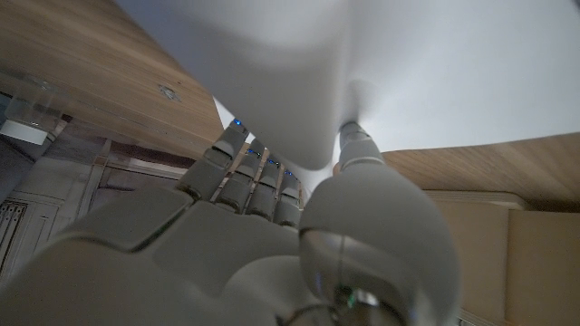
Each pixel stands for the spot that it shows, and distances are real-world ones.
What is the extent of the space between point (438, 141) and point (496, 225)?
0.421 feet

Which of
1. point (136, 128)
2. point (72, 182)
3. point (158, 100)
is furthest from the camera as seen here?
point (72, 182)

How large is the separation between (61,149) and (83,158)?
5.6 centimetres

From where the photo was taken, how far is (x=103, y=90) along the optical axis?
9.75 inches

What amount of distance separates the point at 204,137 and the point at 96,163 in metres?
0.50

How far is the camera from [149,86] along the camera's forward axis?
0.19 metres

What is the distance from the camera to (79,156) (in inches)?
22.37

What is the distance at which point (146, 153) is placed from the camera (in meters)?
0.62

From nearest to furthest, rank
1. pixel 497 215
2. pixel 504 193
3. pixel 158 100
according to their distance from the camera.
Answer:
1. pixel 504 193
2. pixel 497 215
3. pixel 158 100

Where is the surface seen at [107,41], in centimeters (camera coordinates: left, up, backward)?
(13.0, 8.4, -14.2)

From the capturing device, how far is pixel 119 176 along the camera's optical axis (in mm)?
584

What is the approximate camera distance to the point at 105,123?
50.4 cm

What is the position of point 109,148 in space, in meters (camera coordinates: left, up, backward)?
(0.539, 0.060, -0.594)

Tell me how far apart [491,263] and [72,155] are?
0.89 m

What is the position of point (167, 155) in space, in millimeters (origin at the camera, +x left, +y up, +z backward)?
(394, 42, -635)

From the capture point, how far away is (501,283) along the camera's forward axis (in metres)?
0.17

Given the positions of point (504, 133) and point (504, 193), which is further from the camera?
point (504, 193)

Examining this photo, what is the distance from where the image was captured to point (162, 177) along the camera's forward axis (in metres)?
0.62

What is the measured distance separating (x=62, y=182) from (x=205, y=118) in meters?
0.61

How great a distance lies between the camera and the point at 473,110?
9.6 centimetres

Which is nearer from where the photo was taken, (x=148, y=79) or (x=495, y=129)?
(x=495, y=129)

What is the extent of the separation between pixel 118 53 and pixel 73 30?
0.03 meters

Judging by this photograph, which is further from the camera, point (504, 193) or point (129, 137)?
point (129, 137)
